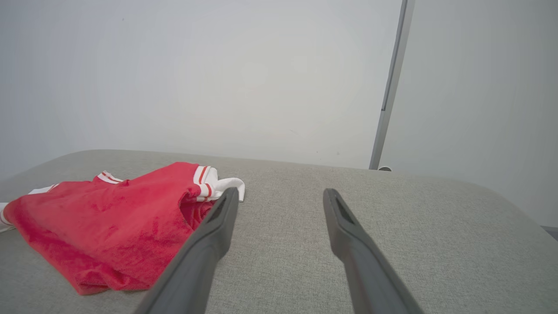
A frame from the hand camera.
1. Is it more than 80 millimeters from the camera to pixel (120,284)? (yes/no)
Yes.
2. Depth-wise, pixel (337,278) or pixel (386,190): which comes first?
pixel (337,278)
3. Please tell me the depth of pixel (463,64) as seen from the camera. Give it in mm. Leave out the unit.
505
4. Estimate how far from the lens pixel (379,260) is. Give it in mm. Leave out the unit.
66
